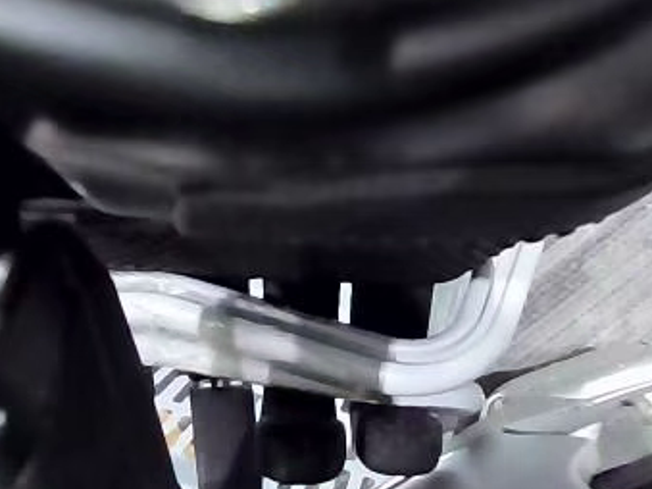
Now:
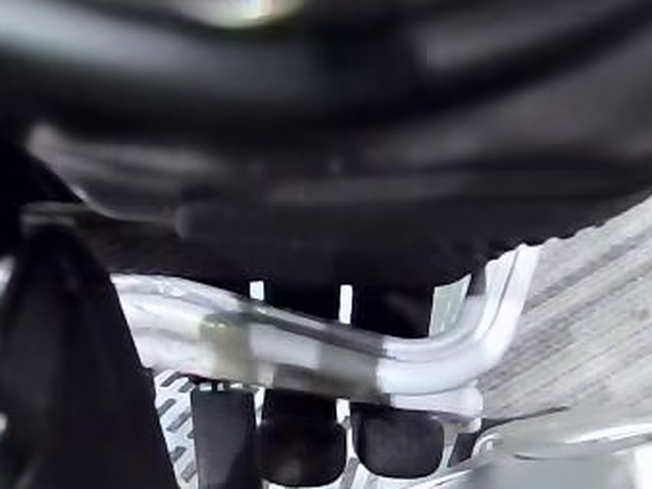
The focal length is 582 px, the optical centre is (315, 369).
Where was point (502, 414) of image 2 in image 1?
[522, 365]
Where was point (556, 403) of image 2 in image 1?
[580, 344]
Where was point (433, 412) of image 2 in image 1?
on the gripper
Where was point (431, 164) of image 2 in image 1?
on the gripper
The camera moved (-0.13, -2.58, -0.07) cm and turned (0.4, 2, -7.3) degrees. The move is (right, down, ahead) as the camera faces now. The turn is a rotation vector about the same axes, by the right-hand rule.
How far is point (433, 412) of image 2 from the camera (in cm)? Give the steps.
Match in image 1: it moves with the camera, so can't triangulate
Estimated depth: about 10.7 cm
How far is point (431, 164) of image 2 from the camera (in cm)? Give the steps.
Match in image 1: it moves with the camera, so can't triangulate
Estimated depth: about 5.3 cm
